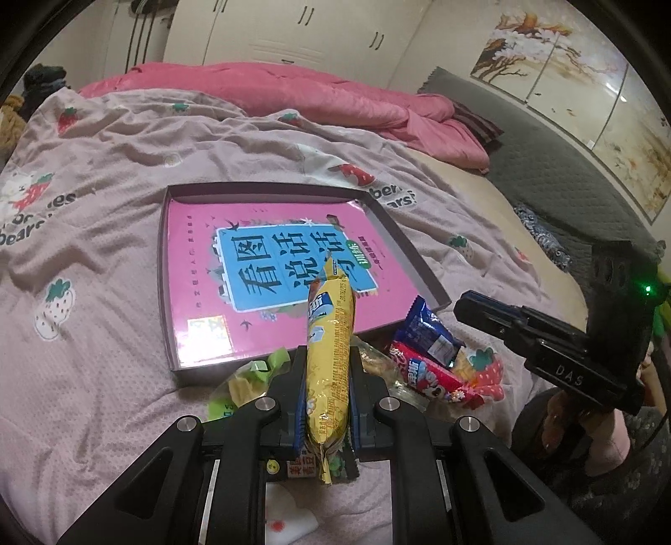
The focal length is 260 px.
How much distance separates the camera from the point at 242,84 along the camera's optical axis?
0.510 metres

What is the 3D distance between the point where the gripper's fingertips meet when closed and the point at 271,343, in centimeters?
9.8

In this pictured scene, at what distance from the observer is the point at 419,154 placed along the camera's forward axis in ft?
2.904

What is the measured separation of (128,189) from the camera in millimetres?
241

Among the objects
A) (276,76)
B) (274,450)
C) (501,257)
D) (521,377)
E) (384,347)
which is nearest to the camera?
(274,450)

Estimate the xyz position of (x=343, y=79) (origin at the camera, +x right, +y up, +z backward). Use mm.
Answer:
(77, 1240, -1177)

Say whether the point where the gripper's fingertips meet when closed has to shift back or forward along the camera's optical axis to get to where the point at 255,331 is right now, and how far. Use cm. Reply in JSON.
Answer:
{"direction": "forward", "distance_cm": 8.4}

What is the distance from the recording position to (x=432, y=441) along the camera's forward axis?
0.211 feet

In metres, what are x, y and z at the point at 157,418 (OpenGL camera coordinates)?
(-0.121, -0.093, -0.135)

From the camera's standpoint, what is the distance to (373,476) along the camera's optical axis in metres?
0.166

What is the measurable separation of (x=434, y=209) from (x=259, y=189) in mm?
341

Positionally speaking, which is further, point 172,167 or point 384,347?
point 172,167

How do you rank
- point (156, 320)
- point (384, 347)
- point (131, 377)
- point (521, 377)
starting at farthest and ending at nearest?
point (521, 377) > point (384, 347) > point (156, 320) > point (131, 377)

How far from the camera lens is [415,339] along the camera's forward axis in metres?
0.230

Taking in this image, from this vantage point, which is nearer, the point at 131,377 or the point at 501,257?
the point at 131,377

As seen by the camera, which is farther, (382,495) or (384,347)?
(384,347)

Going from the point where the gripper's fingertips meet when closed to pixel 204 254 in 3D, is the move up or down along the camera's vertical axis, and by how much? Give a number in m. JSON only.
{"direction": "up", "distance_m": 0.069}

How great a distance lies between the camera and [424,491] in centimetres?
4.3

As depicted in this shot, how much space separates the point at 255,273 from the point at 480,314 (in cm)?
20.6

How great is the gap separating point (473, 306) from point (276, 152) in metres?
0.404

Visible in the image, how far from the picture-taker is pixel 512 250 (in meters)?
0.516

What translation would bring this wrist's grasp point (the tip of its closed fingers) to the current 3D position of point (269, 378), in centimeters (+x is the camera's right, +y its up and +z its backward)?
(-3.9, -2.4, -2.6)

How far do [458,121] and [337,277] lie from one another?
1736 mm

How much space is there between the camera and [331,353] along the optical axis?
0.100 meters

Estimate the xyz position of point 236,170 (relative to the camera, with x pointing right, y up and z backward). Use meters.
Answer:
(-0.144, 0.178, -0.350)

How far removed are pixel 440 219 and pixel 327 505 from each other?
0.470 m
